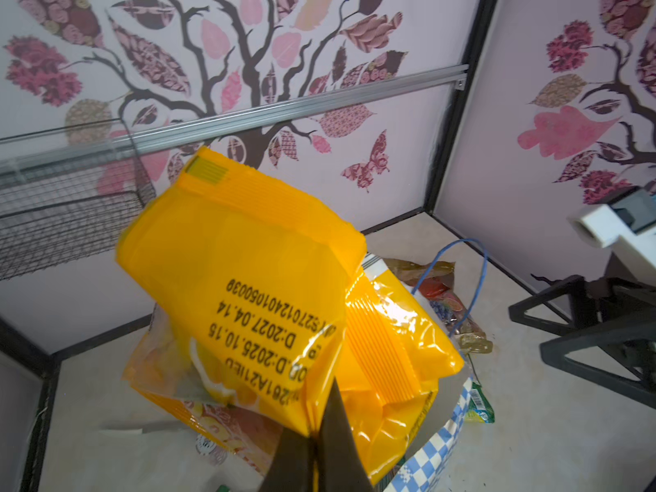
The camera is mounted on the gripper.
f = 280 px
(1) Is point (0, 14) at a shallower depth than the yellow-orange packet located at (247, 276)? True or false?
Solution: False
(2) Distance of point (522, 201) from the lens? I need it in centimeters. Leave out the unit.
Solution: 78
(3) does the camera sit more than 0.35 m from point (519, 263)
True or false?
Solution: True
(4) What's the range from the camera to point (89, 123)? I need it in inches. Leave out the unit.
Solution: 16
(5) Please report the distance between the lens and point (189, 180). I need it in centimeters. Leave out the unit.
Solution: 8
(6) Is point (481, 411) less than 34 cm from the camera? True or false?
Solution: False
